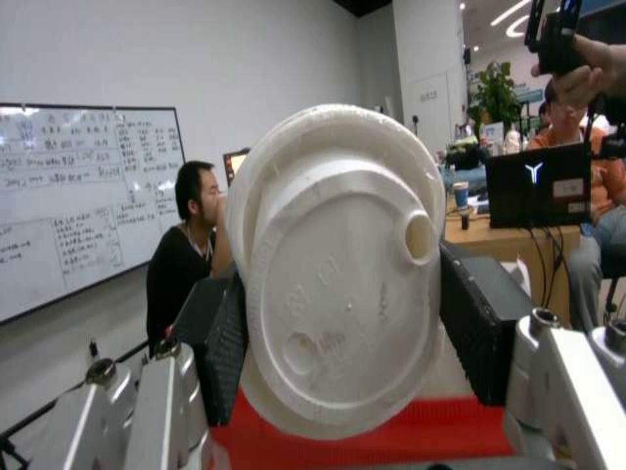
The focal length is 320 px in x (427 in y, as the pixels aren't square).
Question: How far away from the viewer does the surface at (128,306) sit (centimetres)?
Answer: That's 250.6 centimetres.

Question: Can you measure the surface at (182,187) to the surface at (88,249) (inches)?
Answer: Roughly 37.2 inches.

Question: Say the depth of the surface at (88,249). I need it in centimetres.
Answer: I'd estimate 210.6 centimetres.

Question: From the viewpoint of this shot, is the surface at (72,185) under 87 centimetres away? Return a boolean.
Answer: False

